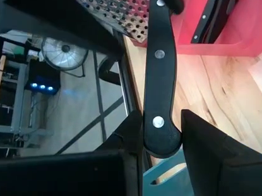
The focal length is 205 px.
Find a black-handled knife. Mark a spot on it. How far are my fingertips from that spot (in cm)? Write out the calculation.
Where the fingertips would meet: at (168, 120), depth ≈ 11.0 cm
Black-handled knife: at (158, 63), depth ≈ 11.5 cm
Ahead = object depth − fingertip depth = 11.5 − 11.0 = 0.5 cm
Right of the fingertips ≈ -0.5 cm
Down from the fingertips ≈ -3.1 cm
Straight-line distance = √(ahead² + right² + down²) = √(0.5² + (-0.5)² + (-3.1)²) = 3.2 cm
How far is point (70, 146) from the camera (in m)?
2.625
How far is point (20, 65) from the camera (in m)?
3.482
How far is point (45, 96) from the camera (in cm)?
378.8
